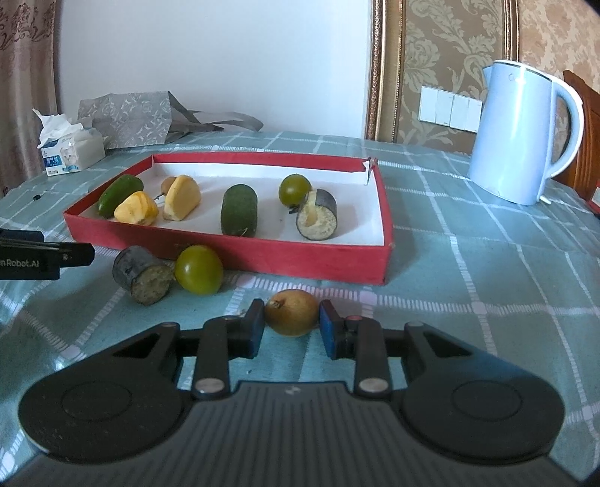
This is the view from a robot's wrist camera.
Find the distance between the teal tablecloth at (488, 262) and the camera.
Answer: 222 mm.
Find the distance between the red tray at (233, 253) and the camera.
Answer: 199 mm.
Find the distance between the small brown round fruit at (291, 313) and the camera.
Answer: 133 mm.
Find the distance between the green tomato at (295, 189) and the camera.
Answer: 277 mm.
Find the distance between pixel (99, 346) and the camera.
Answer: 142 mm.
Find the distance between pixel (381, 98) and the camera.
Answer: 591 mm.
